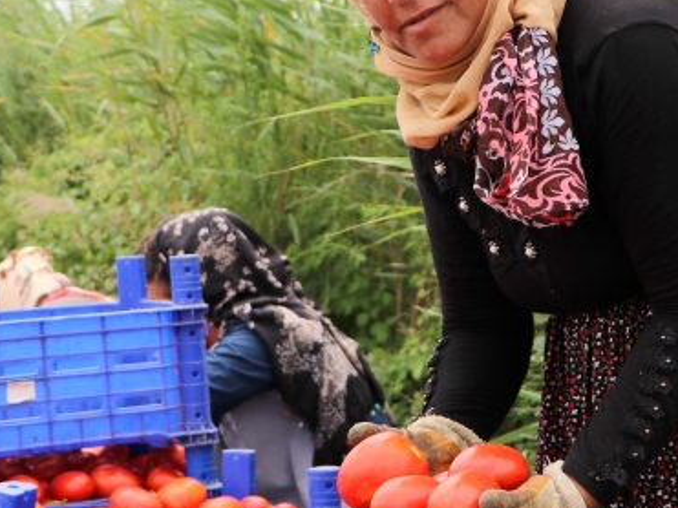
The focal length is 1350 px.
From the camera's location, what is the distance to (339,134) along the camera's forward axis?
4919mm

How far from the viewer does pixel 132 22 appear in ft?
17.6

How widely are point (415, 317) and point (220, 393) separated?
1.10 meters

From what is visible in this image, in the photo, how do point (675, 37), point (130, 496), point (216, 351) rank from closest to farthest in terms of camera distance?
point (675, 37), point (130, 496), point (216, 351)

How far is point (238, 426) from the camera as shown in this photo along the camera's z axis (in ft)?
13.1

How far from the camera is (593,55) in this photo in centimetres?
159

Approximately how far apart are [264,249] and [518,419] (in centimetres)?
95

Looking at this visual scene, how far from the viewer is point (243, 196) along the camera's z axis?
16.9ft

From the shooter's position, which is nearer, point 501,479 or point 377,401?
point 501,479

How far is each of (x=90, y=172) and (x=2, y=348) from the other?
144 inches

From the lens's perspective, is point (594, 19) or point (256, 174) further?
point (256, 174)

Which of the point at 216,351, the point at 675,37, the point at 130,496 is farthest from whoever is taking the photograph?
the point at 216,351

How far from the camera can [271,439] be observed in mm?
4028

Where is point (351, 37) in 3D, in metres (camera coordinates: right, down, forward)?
(0.04, -0.72, 4.50)

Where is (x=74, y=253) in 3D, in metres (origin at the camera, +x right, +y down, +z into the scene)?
(-1.25, 0.00, 6.37)

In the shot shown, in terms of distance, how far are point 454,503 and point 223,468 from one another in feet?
5.54

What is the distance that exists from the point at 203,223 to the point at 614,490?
2629 mm

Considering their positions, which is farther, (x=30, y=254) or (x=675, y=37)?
(x=30, y=254)

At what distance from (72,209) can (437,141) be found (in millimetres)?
5059

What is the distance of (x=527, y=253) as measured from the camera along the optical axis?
1739 mm

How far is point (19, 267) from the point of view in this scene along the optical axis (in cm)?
500

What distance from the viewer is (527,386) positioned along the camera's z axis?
3544 millimetres

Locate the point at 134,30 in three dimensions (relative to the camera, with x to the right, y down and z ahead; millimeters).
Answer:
(-812, -889, 5364)
